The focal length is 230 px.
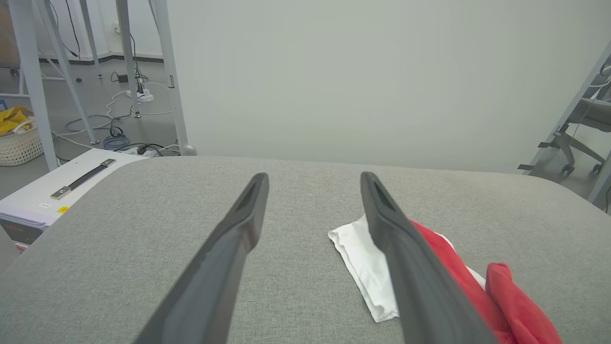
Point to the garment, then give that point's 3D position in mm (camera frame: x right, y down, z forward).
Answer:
[363, 267], at (71, 127, 285)

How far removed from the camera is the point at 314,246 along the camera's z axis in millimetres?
307

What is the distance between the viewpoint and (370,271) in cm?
28.1

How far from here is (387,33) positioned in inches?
22.35

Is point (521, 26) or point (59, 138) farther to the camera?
point (59, 138)

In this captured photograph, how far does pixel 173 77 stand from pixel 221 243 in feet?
2.248

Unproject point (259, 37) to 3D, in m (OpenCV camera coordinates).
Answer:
(-0.112, -0.310, 0.568)

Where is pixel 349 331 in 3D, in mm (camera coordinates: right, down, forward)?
(45, 169, 230)

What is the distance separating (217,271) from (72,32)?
302.7 cm

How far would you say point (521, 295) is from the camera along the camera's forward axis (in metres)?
0.243

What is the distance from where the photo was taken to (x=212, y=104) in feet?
2.167

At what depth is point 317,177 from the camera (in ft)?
1.475

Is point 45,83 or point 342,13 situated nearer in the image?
point 342,13

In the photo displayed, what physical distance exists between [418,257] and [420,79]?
68.4 centimetres

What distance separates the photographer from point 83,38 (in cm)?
200.7

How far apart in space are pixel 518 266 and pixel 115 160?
1031mm

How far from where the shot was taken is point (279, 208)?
1.182ft

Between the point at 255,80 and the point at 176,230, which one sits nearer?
the point at 176,230
